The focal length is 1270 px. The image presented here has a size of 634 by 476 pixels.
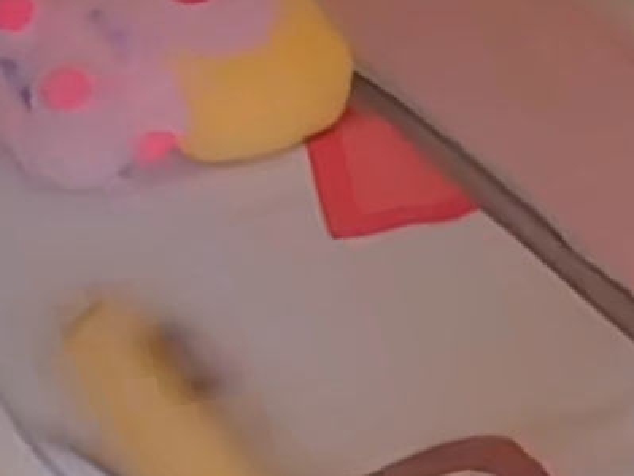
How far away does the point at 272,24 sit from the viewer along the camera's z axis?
73.8 cm

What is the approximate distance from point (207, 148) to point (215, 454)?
10.28 inches

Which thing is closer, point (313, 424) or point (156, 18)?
point (313, 424)

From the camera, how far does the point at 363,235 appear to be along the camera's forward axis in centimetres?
71.4

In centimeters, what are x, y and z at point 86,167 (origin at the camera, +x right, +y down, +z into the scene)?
(-13.2, -4.1, 72.8)

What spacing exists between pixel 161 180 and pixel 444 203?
6.45 inches

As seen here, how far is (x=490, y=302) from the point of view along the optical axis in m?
0.670

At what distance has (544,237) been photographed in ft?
2.298

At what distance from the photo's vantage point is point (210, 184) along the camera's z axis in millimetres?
746

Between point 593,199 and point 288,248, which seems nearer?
point 288,248

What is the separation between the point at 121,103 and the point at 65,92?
0.104 feet

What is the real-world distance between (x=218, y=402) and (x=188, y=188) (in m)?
0.229

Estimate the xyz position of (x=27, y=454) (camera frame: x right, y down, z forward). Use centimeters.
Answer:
(-13.2, 9.9, 58.6)

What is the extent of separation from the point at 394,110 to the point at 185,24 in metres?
0.147

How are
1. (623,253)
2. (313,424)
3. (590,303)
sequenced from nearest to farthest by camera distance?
(313,424)
(590,303)
(623,253)

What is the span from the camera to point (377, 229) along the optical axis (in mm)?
718

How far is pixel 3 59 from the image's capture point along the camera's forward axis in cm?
71.1

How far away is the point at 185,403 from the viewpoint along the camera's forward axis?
537 mm

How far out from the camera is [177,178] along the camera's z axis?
74.1 centimetres

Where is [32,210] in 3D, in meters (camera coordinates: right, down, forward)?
(-0.158, -0.016, 0.705)

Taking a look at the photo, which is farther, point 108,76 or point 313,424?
point 108,76

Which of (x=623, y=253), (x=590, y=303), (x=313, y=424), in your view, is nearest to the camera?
(x=313, y=424)

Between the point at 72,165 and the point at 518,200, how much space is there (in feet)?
0.836
